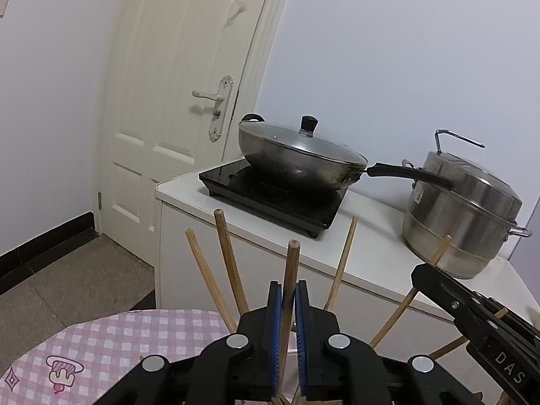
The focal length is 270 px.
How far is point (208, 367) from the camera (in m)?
0.07
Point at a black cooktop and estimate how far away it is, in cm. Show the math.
Location: (310, 213)
Edge pixels: (199, 174), (335, 215)
Apparent span = sqrt((335 - 199)^2 + (215 - 174)^2) = 142 px
Actual span: about 28.2 cm
Depth = focal length * actual span / apparent span = 270 * 28.2 / 142 = 53.6 cm
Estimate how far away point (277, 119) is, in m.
0.87
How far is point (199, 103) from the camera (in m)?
0.94
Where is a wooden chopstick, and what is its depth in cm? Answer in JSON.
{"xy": [211, 283], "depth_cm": 14.3}
